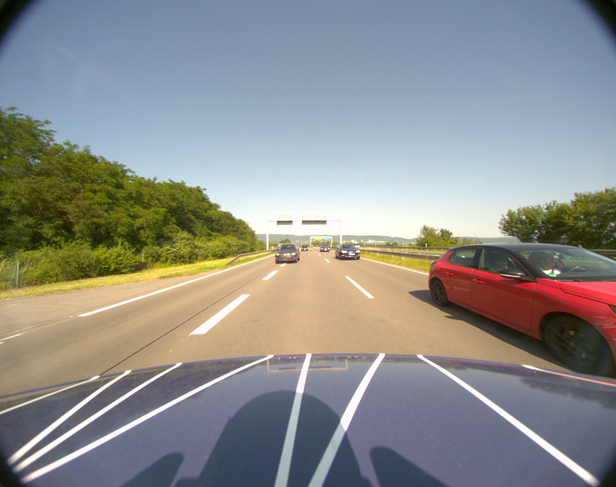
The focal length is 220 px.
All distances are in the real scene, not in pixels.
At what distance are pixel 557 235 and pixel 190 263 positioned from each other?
129ft

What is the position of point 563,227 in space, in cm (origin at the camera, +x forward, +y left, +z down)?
(2036, -2394, -171)

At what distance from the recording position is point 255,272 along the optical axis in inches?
532

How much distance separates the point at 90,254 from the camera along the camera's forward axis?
50.1ft

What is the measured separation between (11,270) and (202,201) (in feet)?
85.9

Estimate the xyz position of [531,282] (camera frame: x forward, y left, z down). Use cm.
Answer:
(386, -396, 66)

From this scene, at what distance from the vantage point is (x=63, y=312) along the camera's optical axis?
20.6 ft

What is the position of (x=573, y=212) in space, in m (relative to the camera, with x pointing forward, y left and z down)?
(18.95, -23.12, -2.96)

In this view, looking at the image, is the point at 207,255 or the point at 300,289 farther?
the point at 207,255

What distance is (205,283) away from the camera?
10.0m

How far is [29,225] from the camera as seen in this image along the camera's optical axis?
1614 centimetres

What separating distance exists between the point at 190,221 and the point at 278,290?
101 feet

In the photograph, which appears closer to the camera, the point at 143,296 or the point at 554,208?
the point at 143,296

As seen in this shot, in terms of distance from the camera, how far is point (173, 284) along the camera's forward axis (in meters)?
10.3

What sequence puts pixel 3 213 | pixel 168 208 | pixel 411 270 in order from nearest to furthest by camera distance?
1. pixel 411 270
2. pixel 3 213
3. pixel 168 208

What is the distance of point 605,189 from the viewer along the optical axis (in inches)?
699

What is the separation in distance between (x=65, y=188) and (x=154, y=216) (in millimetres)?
5959

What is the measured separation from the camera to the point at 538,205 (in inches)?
888

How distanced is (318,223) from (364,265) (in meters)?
31.9

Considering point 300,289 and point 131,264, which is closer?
point 300,289

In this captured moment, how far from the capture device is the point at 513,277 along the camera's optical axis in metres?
4.20

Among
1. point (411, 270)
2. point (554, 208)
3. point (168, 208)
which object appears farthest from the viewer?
point (168, 208)

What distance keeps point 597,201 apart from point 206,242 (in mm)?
41438
